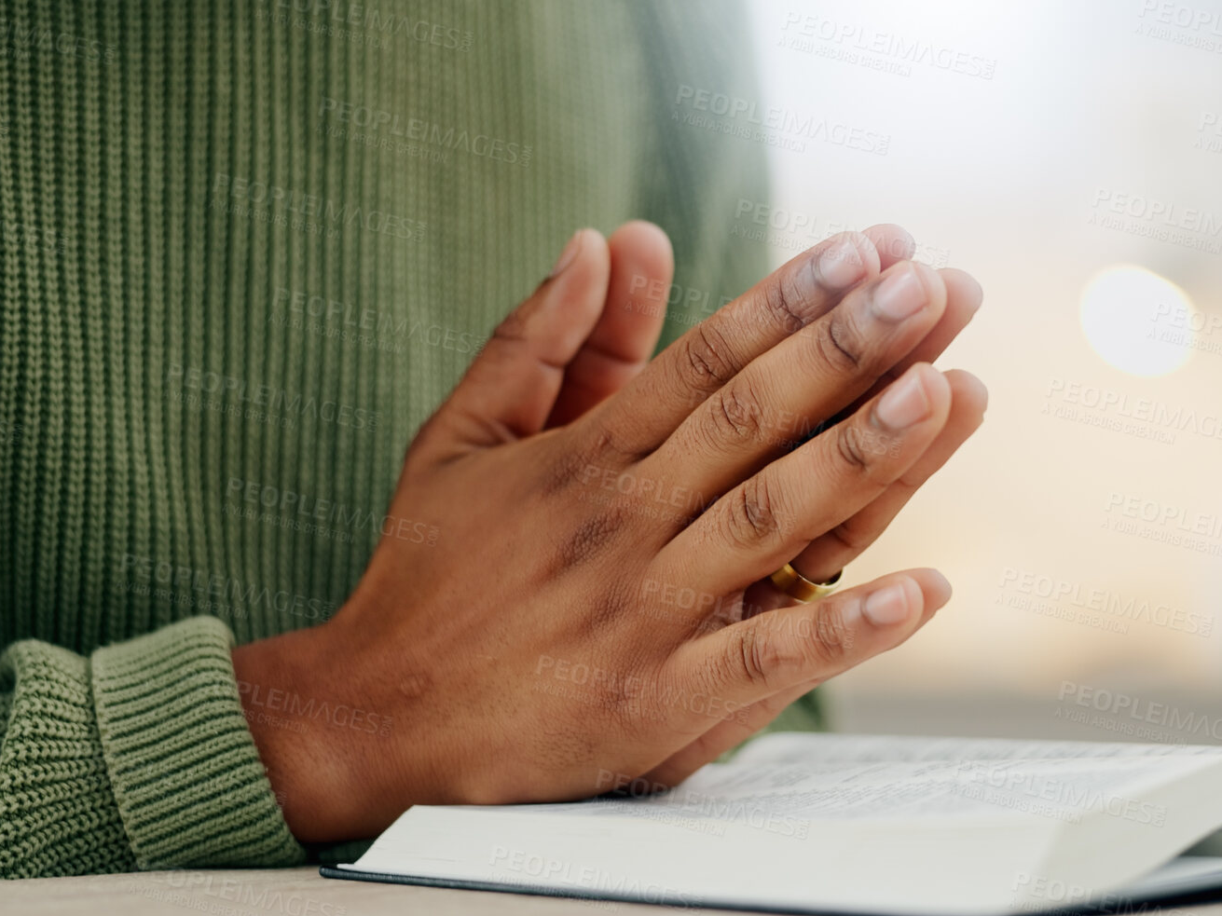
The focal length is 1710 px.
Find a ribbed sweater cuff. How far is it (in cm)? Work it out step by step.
Pixel: (186, 752)
Endpoints: (141, 637), (229, 864)
Span in pixels = sqrt((229 - 141)^2 + (864 - 637)^2) = 243 px
True span ≈ 6.2 cm
Depth = focal length * true span / span in pixels = 1710 * 6.2 / 243 = 43.6 cm
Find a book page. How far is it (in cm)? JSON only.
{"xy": [863, 835], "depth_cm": 34.0}
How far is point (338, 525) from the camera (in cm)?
61.0
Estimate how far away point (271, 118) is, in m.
0.605
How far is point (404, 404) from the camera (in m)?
0.627
